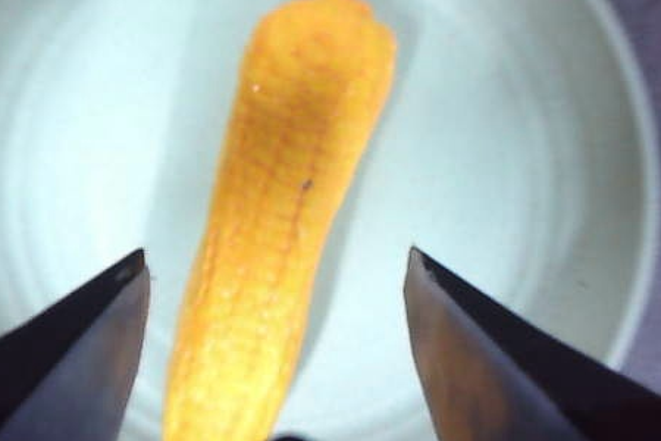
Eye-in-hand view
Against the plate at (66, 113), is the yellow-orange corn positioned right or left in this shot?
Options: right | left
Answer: right
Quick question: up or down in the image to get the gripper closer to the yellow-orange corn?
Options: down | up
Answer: up
